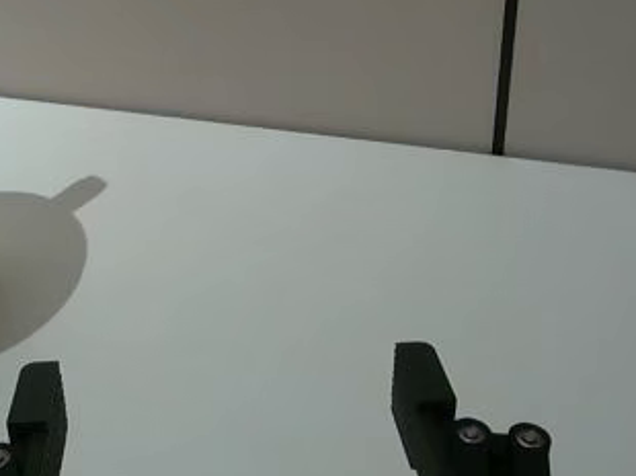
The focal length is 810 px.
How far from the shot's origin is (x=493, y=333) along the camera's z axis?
0.287m

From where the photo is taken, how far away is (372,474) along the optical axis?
25.8cm

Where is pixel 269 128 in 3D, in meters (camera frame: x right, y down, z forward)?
(-0.023, -0.051, 0.371)

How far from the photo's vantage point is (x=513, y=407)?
27.1 centimetres

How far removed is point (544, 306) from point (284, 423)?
0.098 m

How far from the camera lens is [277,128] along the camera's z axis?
0.370m

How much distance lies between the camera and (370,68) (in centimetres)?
33.4

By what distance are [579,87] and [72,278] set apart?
20.8 centimetres

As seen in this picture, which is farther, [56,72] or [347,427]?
[56,72]

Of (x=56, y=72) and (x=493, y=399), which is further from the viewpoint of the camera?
(x=56, y=72)

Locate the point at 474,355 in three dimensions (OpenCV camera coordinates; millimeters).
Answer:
(51, 38, 282)

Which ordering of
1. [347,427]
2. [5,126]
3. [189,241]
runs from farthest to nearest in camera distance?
[5,126] > [189,241] > [347,427]

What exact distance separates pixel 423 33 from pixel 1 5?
20.9 cm

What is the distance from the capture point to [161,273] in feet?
1.015

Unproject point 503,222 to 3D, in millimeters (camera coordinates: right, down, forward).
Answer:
(69, -7, 317)

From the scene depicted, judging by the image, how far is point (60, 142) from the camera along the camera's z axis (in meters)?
0.365

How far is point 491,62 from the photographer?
31.9cm

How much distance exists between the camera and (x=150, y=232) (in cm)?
32.4

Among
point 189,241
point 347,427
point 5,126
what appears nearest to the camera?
point 347,427

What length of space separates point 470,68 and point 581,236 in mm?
75

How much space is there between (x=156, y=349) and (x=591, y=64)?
190 mm

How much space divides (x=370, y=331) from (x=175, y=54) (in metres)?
0.158
